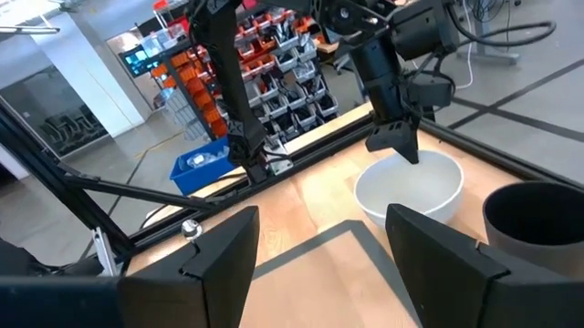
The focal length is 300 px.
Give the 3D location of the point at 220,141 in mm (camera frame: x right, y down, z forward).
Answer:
(-609, -203, 2479)

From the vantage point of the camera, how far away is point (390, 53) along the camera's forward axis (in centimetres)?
40.1

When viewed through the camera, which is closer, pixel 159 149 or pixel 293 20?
pixel 293 20

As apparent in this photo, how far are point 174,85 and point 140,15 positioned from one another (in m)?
2.760

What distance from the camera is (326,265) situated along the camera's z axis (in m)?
0.449

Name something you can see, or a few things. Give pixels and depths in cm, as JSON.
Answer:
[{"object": "bowl", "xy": [407, 186], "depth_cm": 46.9}]

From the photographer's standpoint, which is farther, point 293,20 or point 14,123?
point 293,20

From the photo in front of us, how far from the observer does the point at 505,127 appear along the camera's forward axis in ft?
6.097

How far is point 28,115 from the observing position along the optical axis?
459.1cm

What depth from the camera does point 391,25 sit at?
1.234 feet

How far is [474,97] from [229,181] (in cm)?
224.1

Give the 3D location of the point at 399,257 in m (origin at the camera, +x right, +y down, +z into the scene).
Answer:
(0.034, 0.029, 0.095)

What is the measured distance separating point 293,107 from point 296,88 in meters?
0.146

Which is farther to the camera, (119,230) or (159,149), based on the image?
(159,149)

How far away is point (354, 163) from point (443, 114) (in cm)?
197.5

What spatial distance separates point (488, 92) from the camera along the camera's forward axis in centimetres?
225.9

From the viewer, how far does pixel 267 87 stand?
224.3 centimetres

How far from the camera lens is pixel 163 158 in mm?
3844
